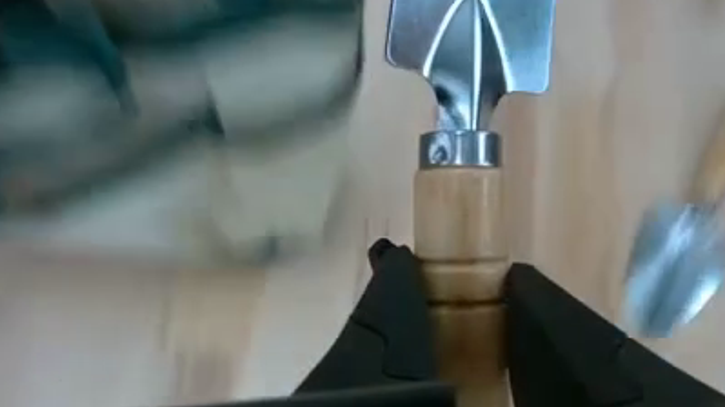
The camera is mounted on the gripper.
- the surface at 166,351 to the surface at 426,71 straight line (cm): 21.5
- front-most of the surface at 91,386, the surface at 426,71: surface at 426,71
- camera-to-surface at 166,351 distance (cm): 27.6
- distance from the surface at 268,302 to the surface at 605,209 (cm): 17.6
